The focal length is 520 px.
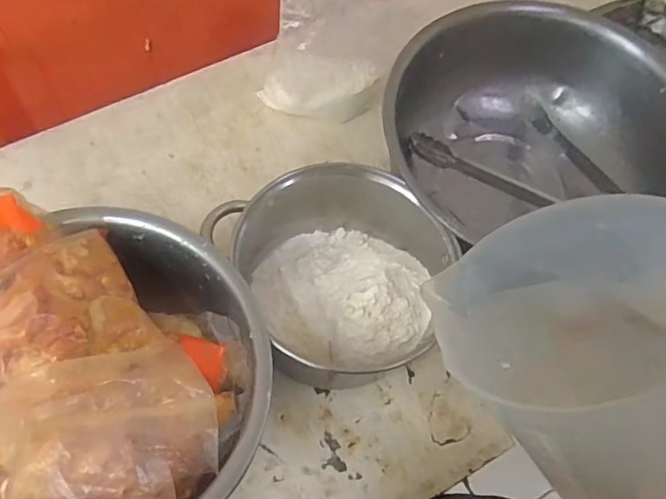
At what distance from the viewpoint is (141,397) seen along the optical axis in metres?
0.403

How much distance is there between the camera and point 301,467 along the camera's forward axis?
1.789 feet

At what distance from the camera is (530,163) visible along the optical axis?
31.22 inches

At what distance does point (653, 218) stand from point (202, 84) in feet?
1.959

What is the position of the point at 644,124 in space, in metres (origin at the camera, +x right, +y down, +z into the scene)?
(0.386, -0.150, 0.728)

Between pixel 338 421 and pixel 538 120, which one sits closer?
pixel 338 421

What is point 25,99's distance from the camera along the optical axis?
32.40 inches

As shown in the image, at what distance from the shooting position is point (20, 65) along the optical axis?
77.9cm

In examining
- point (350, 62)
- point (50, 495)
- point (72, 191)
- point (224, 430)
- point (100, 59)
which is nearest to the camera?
point (50, 495)

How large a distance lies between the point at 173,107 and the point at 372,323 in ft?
1.426

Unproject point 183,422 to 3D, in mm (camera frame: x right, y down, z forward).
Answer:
(-133, 155, 433)

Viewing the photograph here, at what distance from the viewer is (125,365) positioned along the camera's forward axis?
1.362 ft

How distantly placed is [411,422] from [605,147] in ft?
1.551

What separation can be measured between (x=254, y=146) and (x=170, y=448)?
44.6cm

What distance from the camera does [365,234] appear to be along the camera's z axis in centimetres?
67.5

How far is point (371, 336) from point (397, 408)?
0.104 metres

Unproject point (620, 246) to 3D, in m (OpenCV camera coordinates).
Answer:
(0.232, 0.002, 0.457)

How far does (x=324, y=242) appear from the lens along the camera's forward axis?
67.8cm

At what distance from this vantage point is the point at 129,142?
711 mm

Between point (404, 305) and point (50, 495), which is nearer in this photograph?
point (50, 495)

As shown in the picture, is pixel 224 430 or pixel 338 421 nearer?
pixel 224 430

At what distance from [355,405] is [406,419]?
62mm

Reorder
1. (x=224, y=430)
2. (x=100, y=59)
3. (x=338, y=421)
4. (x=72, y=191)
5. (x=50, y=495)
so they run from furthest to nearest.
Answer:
(x=100, y=59), (x=72, y=191), (x=338, y=421), (x=224, y=430), (x=50, y=495)
